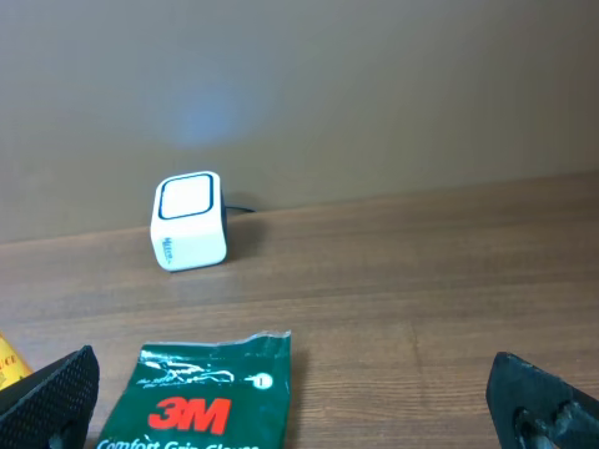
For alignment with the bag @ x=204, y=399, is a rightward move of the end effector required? nope
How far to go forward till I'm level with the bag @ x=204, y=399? around 0.149 m
